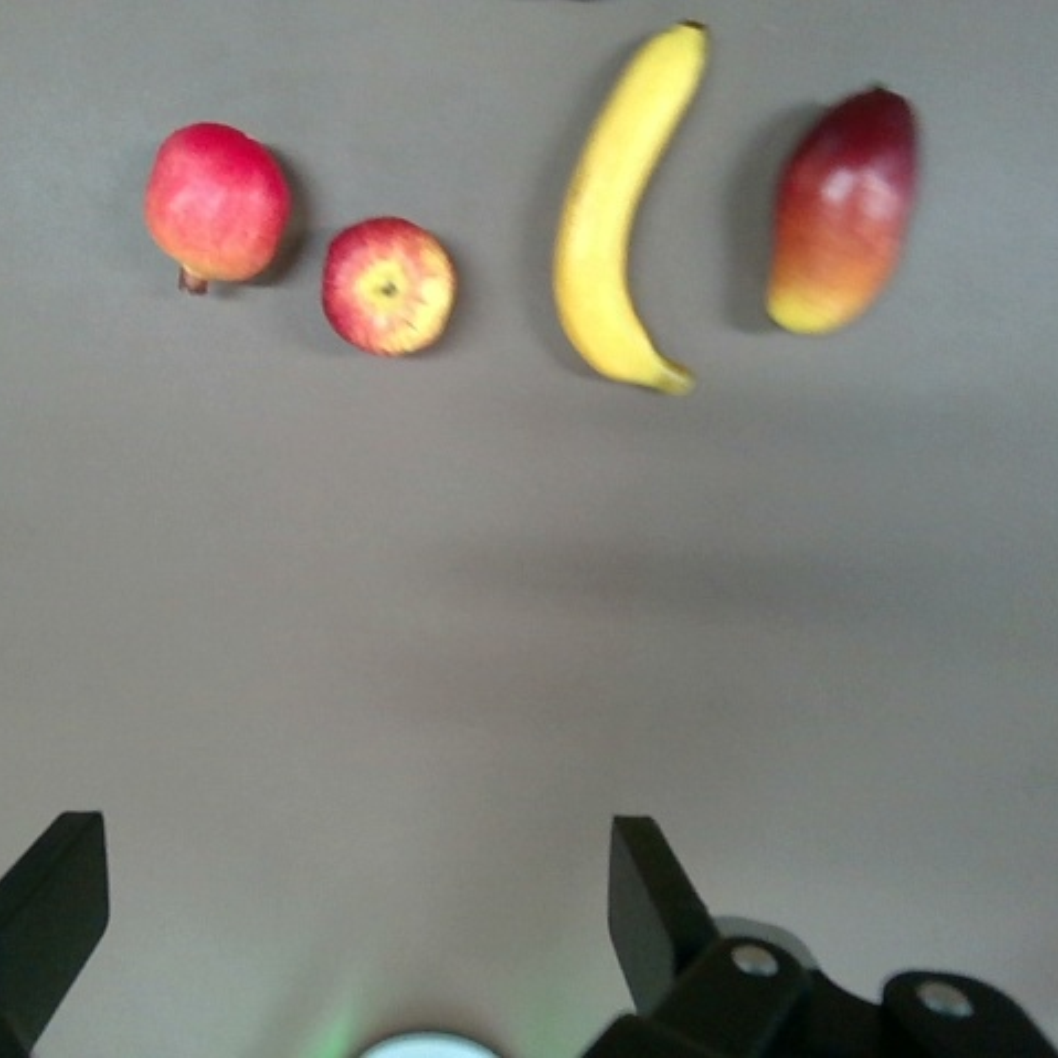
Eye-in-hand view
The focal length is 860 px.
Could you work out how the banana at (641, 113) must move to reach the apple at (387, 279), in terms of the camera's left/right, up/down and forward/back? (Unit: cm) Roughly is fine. 13 cm to the left, 8 cm down, 1 cm forward
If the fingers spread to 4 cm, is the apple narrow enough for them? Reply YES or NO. NO
